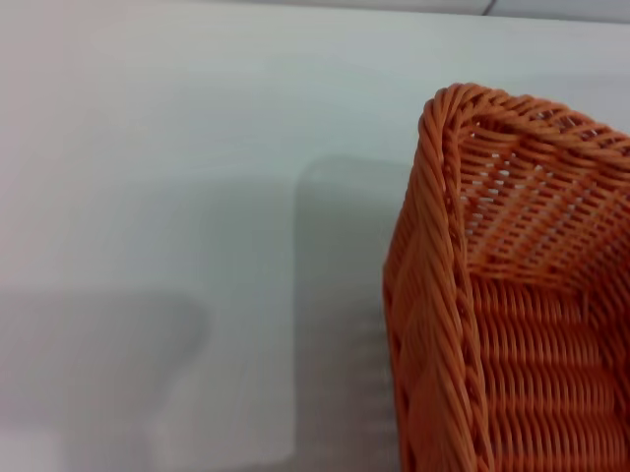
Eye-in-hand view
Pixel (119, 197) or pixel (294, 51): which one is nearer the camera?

pixel (119, 197)

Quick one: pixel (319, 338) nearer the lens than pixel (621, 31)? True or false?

true

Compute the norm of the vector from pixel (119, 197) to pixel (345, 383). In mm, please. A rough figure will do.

150mm

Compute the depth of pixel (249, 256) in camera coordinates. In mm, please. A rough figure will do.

318mm

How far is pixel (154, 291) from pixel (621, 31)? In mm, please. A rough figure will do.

470mm

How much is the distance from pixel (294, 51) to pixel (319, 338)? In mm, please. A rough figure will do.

200mm

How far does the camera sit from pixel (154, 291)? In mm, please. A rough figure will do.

294mm

